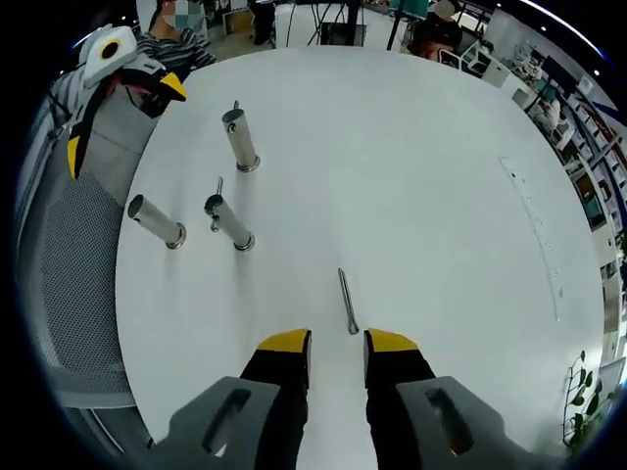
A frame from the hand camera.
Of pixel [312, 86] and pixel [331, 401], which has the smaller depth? Pixel [331, 401]
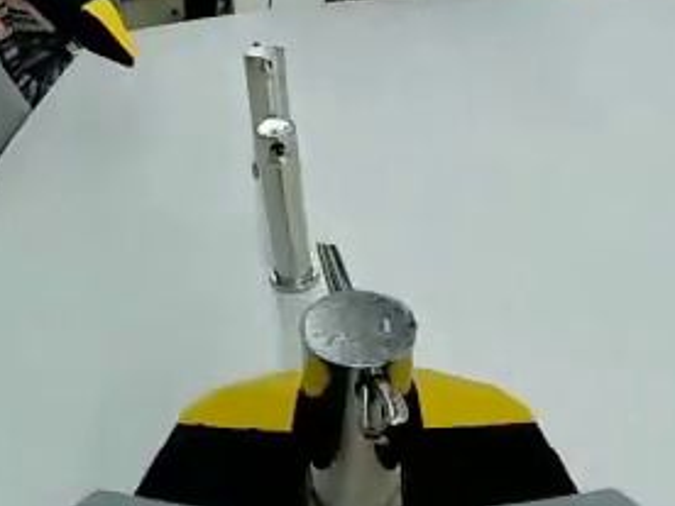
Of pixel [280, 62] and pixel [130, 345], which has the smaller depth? Pixel [130, 345]
